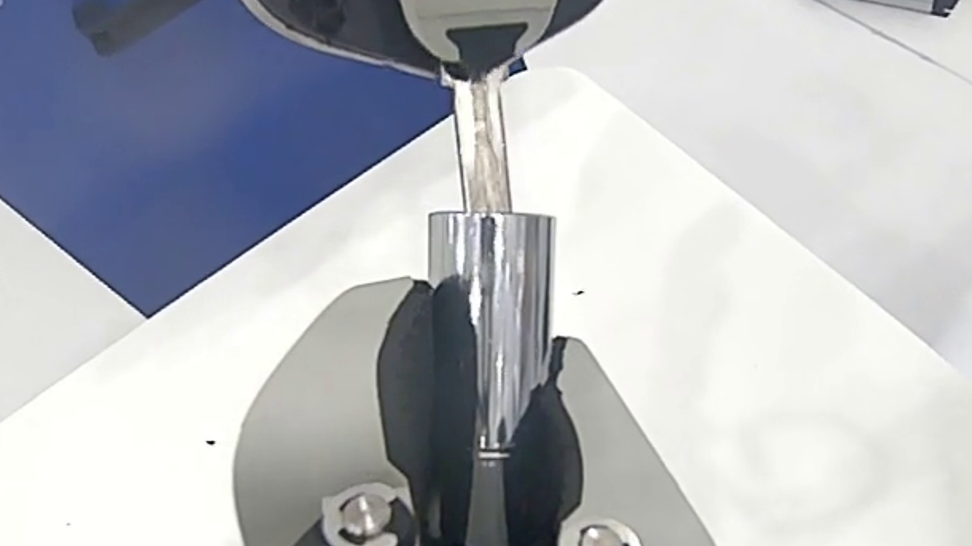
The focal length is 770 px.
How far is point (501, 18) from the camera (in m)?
0.101
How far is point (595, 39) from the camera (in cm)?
153.3
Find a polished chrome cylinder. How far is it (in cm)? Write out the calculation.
Position in the image: (492, 260)
Edge pixels: (441, 379), (542, 382)
Span in pixels = sqrt((542 - 441)**2 + (382 - 379)**2) = 101 px
Actual span ~ 1.5 cm
Distance from the camera = focal length * actual span / span in pixels = 770 * 1.5 / 101 = 11.4 cm
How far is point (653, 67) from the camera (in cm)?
143.8
